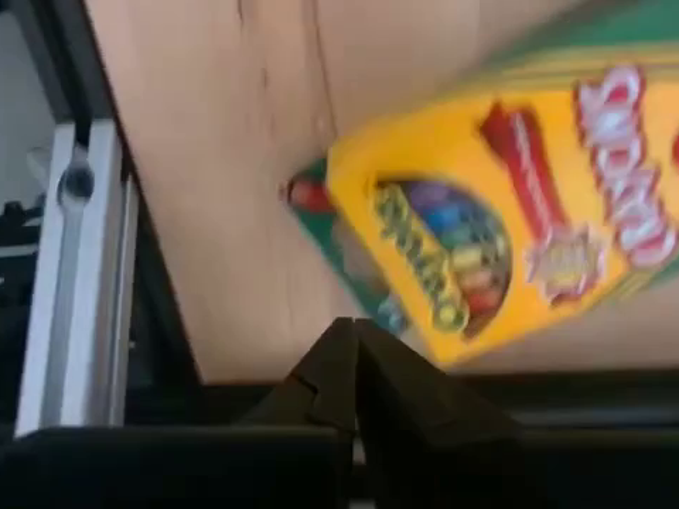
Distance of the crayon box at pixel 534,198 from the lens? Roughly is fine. 12 centimetres
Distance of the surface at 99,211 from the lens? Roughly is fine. 13 centimetres
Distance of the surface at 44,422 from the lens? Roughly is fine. 11 centimetres
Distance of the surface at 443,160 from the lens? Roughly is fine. 11 centimetres
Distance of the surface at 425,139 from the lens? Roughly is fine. 11 centimetres
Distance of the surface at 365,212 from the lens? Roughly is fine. 12 centimetres
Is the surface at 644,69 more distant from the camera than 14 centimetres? no
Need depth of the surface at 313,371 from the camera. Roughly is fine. 8 centimetres
